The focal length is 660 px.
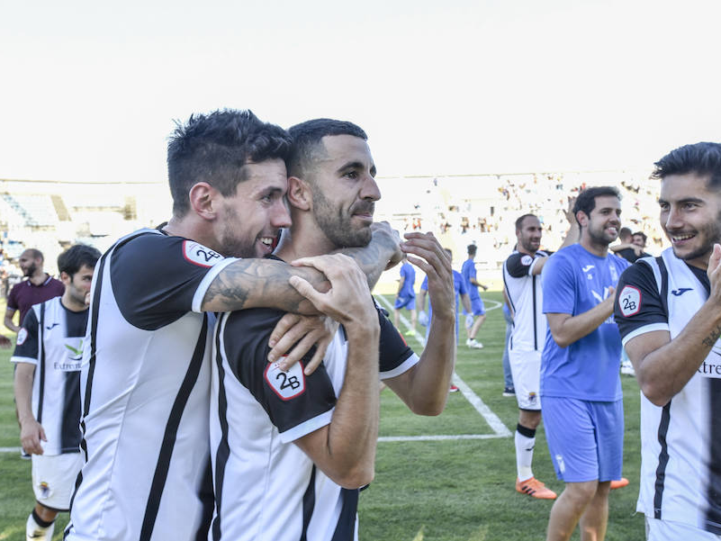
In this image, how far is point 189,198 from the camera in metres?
2.31

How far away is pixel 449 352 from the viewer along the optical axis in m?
2.66

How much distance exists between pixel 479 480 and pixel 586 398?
7.60 feet

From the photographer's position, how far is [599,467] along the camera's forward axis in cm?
457

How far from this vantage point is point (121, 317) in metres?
2.08

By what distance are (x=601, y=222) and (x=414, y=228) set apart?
40.5m

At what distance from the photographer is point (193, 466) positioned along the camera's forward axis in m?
2.16

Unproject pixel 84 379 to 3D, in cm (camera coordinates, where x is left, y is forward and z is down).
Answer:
(97, 229, 38)

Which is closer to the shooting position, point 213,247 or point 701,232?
point 213,247

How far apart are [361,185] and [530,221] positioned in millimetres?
5999

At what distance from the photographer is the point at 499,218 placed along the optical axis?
154 ft

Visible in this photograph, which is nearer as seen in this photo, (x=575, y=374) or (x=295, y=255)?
(x=295, y=255)

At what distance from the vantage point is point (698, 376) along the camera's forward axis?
2822mm

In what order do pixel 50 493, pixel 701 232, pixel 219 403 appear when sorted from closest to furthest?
pixel 219 403, pixel 701 232, pixel 50 493

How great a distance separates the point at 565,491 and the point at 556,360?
95 cm

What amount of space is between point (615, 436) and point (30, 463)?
6.53 meters

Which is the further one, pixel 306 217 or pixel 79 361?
pixel 79 361

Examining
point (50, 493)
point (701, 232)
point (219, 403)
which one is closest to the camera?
point (219, 403)

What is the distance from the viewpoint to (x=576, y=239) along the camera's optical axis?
628 centimetres

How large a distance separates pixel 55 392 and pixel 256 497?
3.85 metres

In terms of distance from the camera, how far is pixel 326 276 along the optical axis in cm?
193

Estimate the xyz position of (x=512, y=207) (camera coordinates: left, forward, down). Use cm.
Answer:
(-1093, 4773, -453)

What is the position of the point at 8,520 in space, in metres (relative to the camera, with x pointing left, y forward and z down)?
(3.18, 5.88, 2.26)
